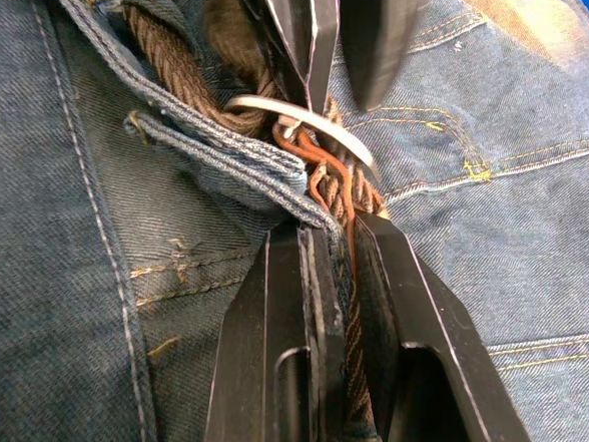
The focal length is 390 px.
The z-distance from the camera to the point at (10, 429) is 7.4 centimeters.
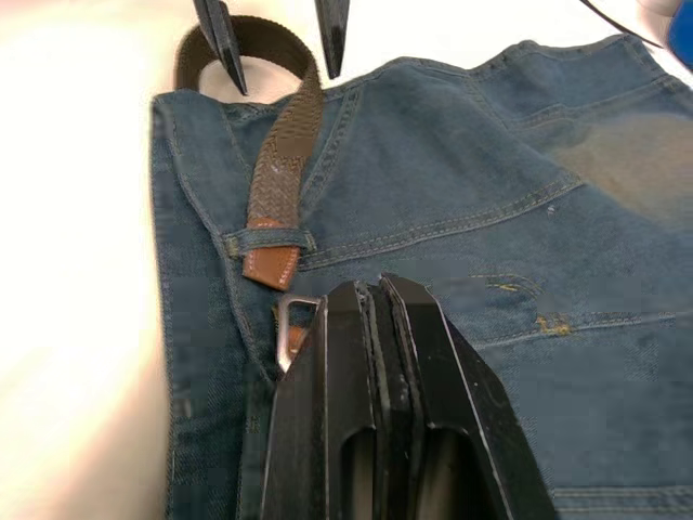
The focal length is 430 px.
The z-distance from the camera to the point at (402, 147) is 29.3 centimeters.
